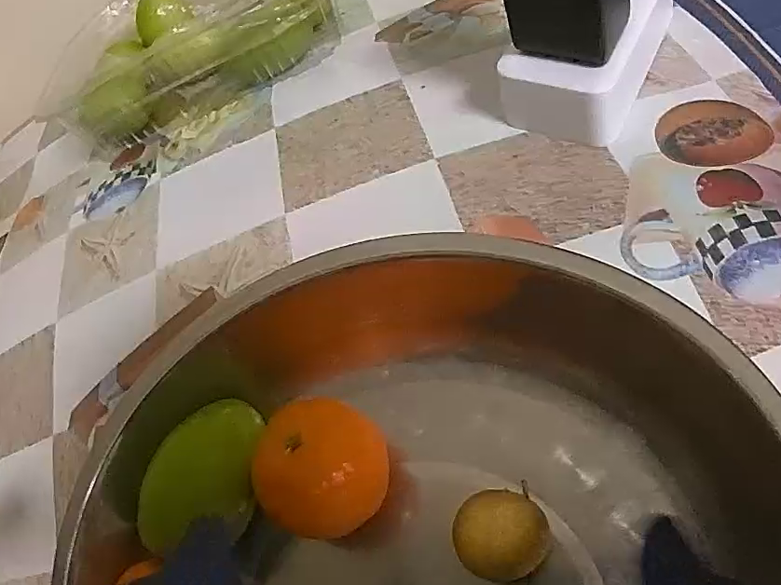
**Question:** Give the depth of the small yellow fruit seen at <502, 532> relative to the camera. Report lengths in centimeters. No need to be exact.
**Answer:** 14 cm.

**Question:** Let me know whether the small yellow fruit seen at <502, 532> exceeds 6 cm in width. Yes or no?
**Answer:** No.

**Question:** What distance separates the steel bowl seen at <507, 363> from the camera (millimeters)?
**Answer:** 171 mm.

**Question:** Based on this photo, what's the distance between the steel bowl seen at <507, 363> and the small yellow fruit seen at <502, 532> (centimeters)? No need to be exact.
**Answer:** 5 cm.

